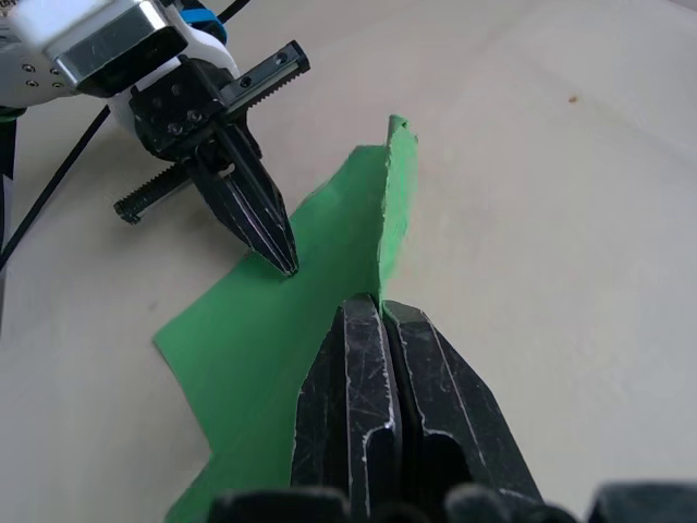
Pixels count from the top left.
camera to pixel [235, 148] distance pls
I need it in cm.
About 18.9 centimetres.
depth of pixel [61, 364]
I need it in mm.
Its depth is about 229 millimetres.
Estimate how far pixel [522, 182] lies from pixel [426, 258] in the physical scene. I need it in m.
Around 0.051 metres.
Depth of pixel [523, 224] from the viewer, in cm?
Looks like 16.6 centimetres.
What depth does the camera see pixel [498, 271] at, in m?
I'd say 0.161 metres.
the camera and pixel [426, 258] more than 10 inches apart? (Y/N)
N
